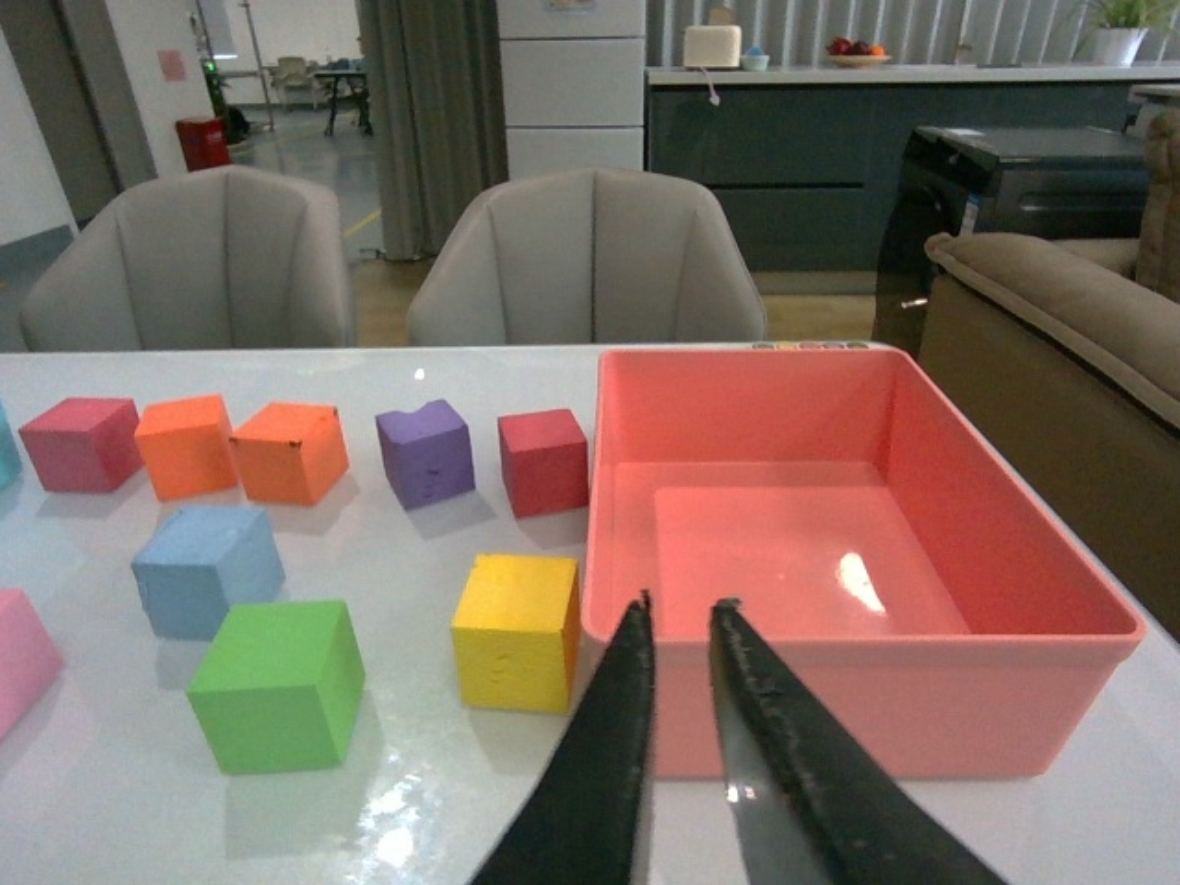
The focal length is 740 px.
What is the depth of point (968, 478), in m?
0.47
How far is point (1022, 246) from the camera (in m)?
1.49
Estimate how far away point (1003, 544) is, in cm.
42.4
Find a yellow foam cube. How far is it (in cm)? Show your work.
Position in the image: (519, 622)
Edge pixels: (512, 708), (519, 555)
Apparent size = √((519 − 512)² + (708 − 555)²) = 153 px
Physical size ≈ 8.5 cm
Distance = focal length × physical size / apparent size = 740 × 8.5 / 153 = 41.1 cm
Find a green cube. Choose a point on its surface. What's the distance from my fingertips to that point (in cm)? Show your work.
Where the fingertips would meet: at (648, 616), depth ≈ 10.0 cm
Green cube: at (277, 686), depth ≈ 35.1 cm
Ahead = object depth − fingertip depth = 35.1 − 10.0 = 25.1 cm
Right of the fingertips ≈ -15.9 cm
Down from the fingertips ≈ 9.1 cm
Straight-line distance = √(ahead² + right² + down²) = √(25.1² + (-15.9)² + 9.1²) = 31.1 cm
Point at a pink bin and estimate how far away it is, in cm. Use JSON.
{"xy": [814, 487], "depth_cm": 60.1}
